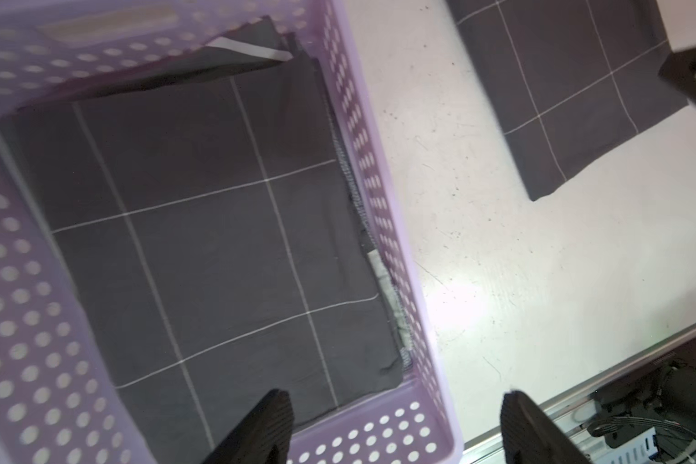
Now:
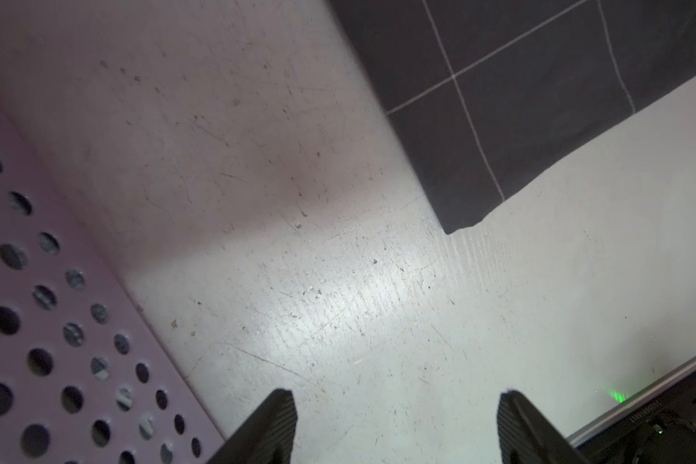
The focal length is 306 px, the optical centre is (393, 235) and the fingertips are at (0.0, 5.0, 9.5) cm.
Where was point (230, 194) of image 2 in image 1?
[424, 174]
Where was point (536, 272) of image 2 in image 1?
[583, 236]
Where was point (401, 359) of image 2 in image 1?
[499, 286]
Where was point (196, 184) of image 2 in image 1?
[411, 168]
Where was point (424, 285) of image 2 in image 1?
[515, 237]
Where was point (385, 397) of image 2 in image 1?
[488, 308]
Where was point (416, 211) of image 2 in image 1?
[514, 191]
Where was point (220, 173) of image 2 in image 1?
[422, 163]
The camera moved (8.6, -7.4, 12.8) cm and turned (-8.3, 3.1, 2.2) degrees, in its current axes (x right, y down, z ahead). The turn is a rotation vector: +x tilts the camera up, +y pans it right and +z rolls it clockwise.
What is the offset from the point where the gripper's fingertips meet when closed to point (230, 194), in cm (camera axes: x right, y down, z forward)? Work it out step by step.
In image 1: (424, 174)
Lens distortion: small
With the camera's turn undone = (424, 174) rotated by (8.3, -3.1, -2.2) degrees = (405, 126)
Shift in x = 405 - 230 = 175 px
Pixels from centre = 405 - 393 = 12 px
Depth = (focal length · move right - pixels from centre · move ahead) / shift = (306 · 8.6 - 12 · 12.8) / 175 = (2631.6 - 153.6) / 175 = 2478 / 175 = 14.2 cm
Right of the camera = (x - centre x) · depth / focal length = (230 - 393) · 14.2 / 306 = -7.6 cm
Down from the camera = (y - centre y) · depth / focal length = (194 - 235) · 14.2 / 306 = -1.9 cm
From the fingertips = (right, down, depth) - fingertips = (-7.6, -1.9, 14.2) - (0.0, 5.0, 9.5) = (-7.6, -6.9, 4.7) cm
Between the fingers? no
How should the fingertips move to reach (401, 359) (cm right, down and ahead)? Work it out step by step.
In image 1: (499, 286)
Lens distortion: small
With the camera's turn undone = (499, 286) rotated by (8.3, -3.1, -2.2) degrees = (481, 237)
Shift in y = 237 - 359 = -122 px
Pixels from centre = 237 - 235 = 2 px
Depth = (focal length · move down - pixels from centre · move ahead) / shift = (306 · (-7.4) - 2 · 12.8) / (-122) = (-2264.4 - 25.6) / (-122) = -2290 / (-122) = 18.8 cm
Right of the camera ≈ 0.5 cm
Down from the camera ≈ 7.1 cm
From the fingertips = (right, down, depth) - fingertips = (0.5, 7.1, 18.8) - (0.0, 5.0, 9.5) = (0.5, 2.1, 9.3) cm
Between the fingers? no
